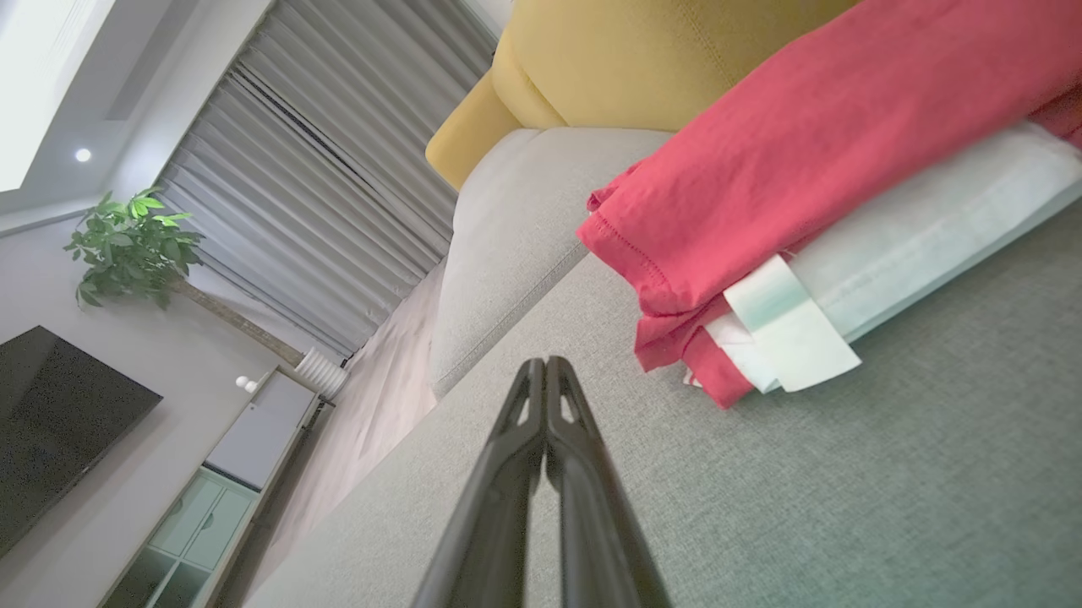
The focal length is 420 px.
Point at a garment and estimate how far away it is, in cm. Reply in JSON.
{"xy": [922, 73], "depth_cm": 14.9}
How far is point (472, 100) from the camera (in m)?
2.49
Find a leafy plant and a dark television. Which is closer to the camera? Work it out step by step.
Leafy plant: pixel (133, 243), depth ~ 250.7 cm
Dark television: pixel (95, 398), depth ~ 207.7 cm
Depths: 207.7 < 250.7
Answer: dark television
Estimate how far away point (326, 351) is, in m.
3.95
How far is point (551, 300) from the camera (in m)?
0.41
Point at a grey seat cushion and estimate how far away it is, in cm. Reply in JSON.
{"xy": [486, 275], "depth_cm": 69.3}
